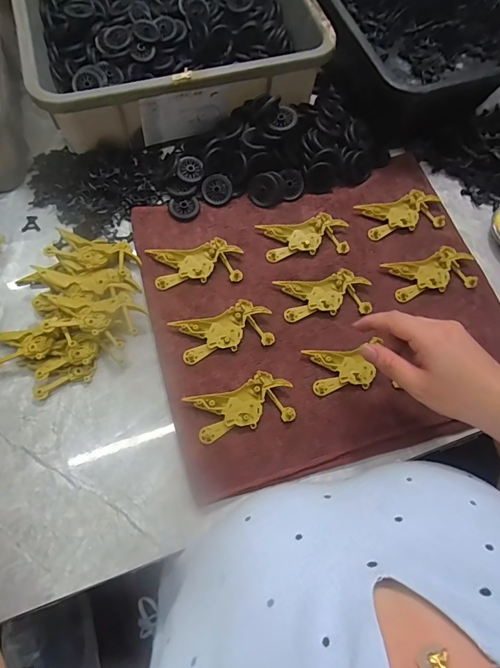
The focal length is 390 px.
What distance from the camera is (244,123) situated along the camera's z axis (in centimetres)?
48.7

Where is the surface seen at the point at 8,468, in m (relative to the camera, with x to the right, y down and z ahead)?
(-0.232, 0.129, 0.375)

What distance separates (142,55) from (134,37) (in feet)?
0.082

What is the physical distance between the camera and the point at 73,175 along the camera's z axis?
47.5 cm

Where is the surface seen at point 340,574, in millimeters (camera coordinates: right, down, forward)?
(53, 142, 231)

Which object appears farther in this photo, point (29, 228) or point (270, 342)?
point (29, 228)

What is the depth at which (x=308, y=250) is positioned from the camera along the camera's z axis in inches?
18.24

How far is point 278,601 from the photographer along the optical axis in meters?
0.225

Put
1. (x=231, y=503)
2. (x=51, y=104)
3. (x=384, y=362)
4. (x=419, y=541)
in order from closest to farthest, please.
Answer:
(x=419, y=541) < (x=384, y=362) < (x=231, y=503) < (x=51, y=104)

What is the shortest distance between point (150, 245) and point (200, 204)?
0.083 metres

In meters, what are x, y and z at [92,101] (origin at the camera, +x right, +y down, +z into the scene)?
(-0.172, -0.253, 0.426)

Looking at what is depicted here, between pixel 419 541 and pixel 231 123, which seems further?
pixel 231 123

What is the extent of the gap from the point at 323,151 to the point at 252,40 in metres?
0.209

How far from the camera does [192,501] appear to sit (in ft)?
1.229

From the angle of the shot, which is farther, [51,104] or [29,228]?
[29,228]

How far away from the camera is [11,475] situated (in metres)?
0.373

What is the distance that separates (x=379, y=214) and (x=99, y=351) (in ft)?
1.206

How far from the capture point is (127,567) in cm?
35.1

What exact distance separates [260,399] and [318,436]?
2.76 inches

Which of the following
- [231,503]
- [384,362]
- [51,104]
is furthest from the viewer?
[51,104]

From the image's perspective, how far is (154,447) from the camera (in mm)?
388

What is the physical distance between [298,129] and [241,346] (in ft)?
0.927

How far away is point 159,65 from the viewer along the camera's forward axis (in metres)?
0.555
